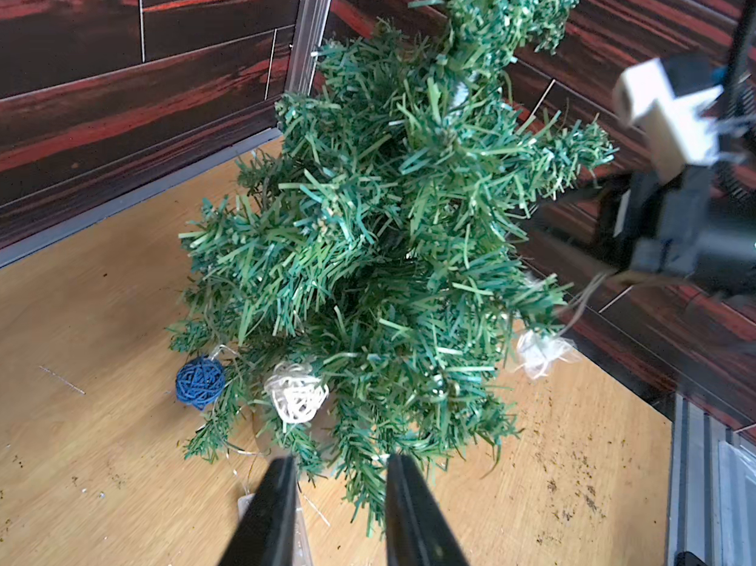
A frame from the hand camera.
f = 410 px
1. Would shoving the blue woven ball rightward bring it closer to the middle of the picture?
Yes
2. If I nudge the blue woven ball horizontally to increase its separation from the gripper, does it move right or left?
Left
